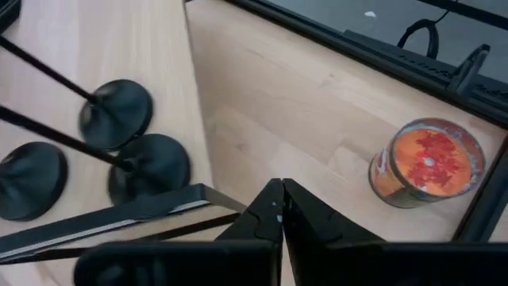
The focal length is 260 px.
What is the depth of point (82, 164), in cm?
22.1
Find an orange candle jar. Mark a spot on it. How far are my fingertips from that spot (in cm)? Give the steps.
Where the fingertips would meet: pixel (279, 188), depth: about 10.9 cm
Orange candle jar: pixel (427, 169), depth: about 24.2 cm
Forward = object depth - fingertip depth = 24.2 - 10.9 = 13.3 cm
Right of the fingertips: about 15.4 cm
Down from the fingertips: about 0.5 cm
Distance = sqrt(forward^2 + right^2 + down^2) = sqrt(13.3^2 + 15.4^2 + 0.5^2) = 20.4 cm
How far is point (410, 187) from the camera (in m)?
0.22
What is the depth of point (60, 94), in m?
0.26
